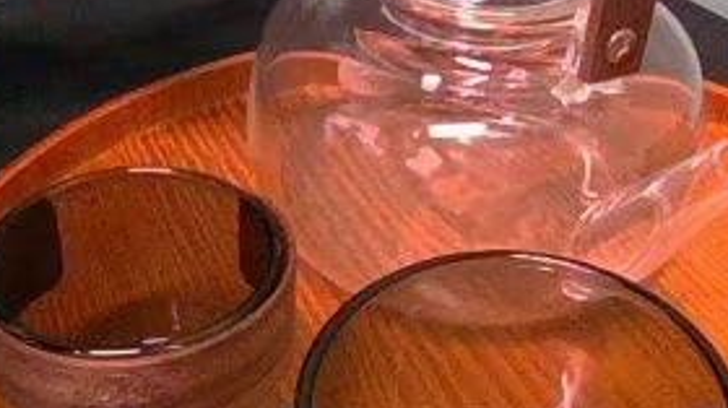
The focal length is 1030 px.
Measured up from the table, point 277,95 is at 6.2 centimetres.
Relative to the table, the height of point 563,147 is 6.9 centimetres.
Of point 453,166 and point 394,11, point 453,166 is lower.
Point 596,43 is 10.0 centimetres above the table.
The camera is 21.6 centimetres above the table.
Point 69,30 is 0.0 centimetres above the table.
